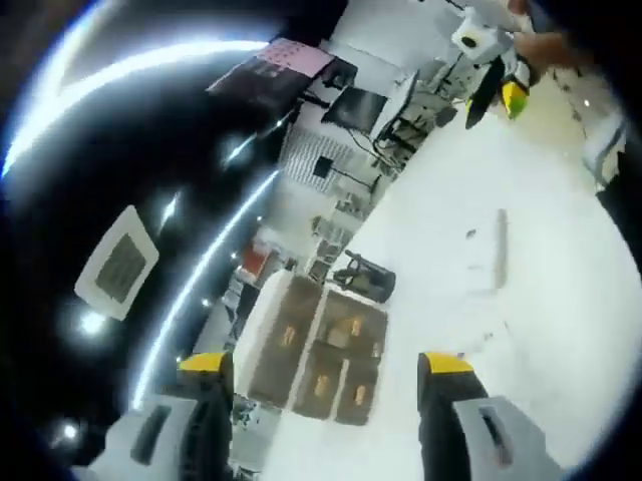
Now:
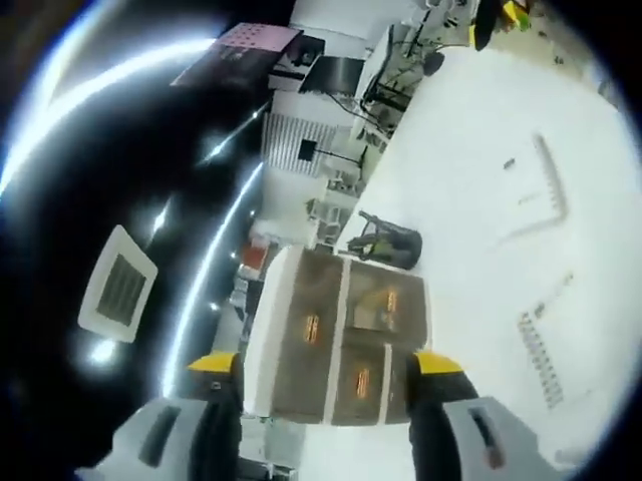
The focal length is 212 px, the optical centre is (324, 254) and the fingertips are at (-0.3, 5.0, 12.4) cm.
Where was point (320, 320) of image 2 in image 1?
[297, 334]
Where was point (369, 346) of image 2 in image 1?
[331, 359]
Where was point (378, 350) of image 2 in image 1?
[338, 363]
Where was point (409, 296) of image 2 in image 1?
[372, 326]
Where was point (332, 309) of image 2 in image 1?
[307, 327]
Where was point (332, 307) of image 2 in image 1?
[307, 326]
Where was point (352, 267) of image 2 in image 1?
[329, 296]
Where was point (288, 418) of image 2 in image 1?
[259, 400]
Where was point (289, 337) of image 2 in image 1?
[270, 343]
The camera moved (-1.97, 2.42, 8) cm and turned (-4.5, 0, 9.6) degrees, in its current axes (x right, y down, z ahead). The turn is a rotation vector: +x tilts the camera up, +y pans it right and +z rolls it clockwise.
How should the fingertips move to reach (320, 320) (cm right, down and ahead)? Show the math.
Same point in image 1: (297, 334)
Lens distortion: too large to triangulate
Estimated depth ~ 24.7 cm
Right of the camera ~ -0.5 cm
Down from the camera ~ 8.0 cm
Offset = (right, down, depth) - fingertips = (-0.5, 8.0, 24.7) - (-0.3, 5.0, 12.4) = (-0.2, 3.0, 12.3) cm
If I closed now, would that point be between the fingertips? no
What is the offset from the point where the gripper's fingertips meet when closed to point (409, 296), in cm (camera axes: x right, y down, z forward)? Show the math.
Same point in image 1: (372, 326)
Lens distortion: too large to triangulate
Estimated depth ~ 30.6 cm
Right of the camera ~ 13.2 cm
Down from the camera ~ 6.5 cm
Offset = (right, down, depth) - fingertips = (13.2, 6.5, 30.6) - (-0.3, 5.0, 12.4) = (13.5, 1.5, 18.2) cm
If I closed now, would that point be between the fingertips? no
